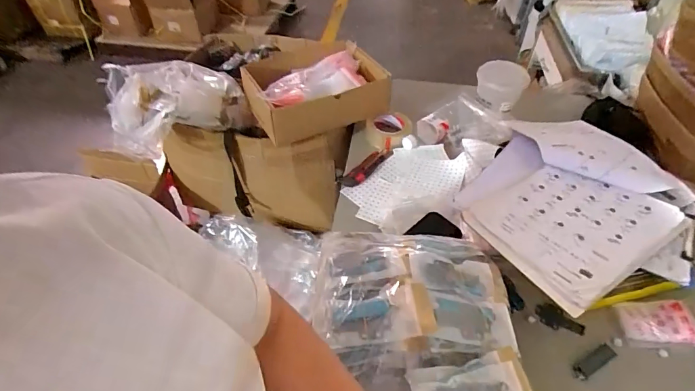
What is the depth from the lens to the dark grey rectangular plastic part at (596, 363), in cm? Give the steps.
Edges: (574, 375), (611, 346)
Physical size across the line of sight ≈ 7.3 cm
Size in the image = √((611 - 574)² + (375 - 346)²) = 47 px
Focal length ≈ 400 px
Depth = focal length · physical size / size in the image = 400 · 7.3 / 47 = 62.1 cm
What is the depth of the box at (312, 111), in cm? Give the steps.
Edges: (252, 112), (387, 70)
Physical size across the line of sight ≈ 33.2 cm
Size in the image = √((387 - 252)² + (112 - 70)²) = 141 px
Depth = focal length · physical size / size in the image = 400 · 33.2 / 141 = 94.2 cm
